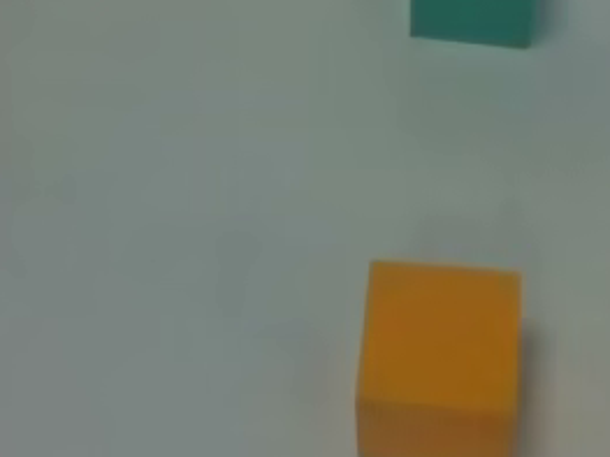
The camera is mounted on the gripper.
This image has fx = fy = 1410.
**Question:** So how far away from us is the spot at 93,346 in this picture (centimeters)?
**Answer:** 40.2 centimeters

